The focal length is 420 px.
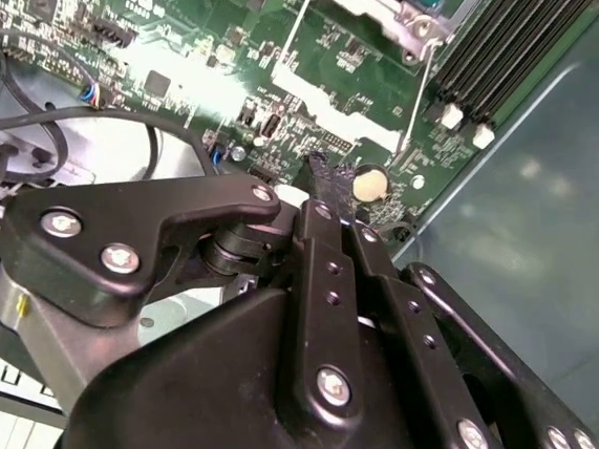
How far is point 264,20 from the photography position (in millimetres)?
188

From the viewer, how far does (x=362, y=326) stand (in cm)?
9.3

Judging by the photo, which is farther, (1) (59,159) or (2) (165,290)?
(1) (59,159)

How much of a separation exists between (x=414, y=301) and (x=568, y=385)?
7.6cm

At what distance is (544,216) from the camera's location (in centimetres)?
17.3

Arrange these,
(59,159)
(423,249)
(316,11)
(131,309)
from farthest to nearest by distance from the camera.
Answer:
(423,249) → (59,159) → (316,11) → (131,309)

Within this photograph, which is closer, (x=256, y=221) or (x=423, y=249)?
(x=256, y=221)

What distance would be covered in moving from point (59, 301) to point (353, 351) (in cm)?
4.9

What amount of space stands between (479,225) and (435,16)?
99 mm

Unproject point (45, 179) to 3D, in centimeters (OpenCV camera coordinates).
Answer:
(-14.5, -2.5, 23.1)

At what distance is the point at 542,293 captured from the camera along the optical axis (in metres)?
0.157

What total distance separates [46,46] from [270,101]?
0.359 ft

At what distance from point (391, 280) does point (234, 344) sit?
47mm

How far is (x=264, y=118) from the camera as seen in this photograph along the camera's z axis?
0.679ft

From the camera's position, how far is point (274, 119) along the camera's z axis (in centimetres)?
20.1

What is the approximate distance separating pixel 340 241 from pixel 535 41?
15.6 centimetres

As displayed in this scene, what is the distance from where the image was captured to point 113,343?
0.221 ft

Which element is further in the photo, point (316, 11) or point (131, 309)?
point (316, 11)

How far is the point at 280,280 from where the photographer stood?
0.103 m

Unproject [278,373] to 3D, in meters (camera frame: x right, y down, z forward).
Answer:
(-0.003, 0.024, 0.068)

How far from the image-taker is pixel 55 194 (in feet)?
0.243

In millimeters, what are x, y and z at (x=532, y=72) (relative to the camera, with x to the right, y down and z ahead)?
(113, -74, 202)

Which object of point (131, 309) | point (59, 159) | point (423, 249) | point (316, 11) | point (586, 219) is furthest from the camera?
point (423, 249)
